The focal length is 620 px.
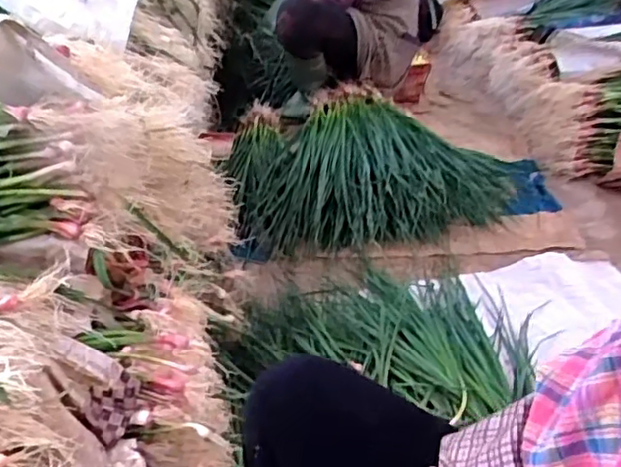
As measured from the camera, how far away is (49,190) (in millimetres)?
671

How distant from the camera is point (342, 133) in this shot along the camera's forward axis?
1.573 metres

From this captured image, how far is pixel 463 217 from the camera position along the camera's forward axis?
1459 millimetres

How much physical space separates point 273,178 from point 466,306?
1.924 ft

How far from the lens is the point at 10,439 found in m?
0.557

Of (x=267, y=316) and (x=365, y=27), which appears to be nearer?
(x=267, y=316)

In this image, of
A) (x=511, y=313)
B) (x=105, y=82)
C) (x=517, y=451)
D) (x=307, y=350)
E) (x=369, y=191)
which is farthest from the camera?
(x=369, y=191)

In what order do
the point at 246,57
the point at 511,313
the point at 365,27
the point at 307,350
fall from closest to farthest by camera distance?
1. the point at 307,350
2. the point at 511,313
3. the point at 365,27
4. the point at 246,57

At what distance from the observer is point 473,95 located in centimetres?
197.3

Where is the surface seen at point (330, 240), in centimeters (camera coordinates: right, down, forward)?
(4.6, 1.6, 140.7)

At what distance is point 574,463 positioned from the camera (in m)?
0.327

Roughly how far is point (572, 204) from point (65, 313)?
1.282 m

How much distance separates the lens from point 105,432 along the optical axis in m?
0.626

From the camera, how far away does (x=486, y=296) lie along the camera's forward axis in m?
1.296

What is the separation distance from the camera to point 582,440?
322 millimetres

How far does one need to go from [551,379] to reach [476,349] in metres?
0.817

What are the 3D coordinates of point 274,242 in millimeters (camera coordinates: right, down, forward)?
(-84, 21, 1436)

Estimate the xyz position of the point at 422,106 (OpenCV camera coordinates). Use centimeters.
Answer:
(35.9, -40.9, 199.5)

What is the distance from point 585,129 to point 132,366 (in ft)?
4.444

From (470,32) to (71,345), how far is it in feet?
6.047

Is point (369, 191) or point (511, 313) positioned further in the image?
point (369, 191)

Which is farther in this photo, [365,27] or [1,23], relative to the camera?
[365,27]

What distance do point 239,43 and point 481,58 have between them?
79.3 centimetres
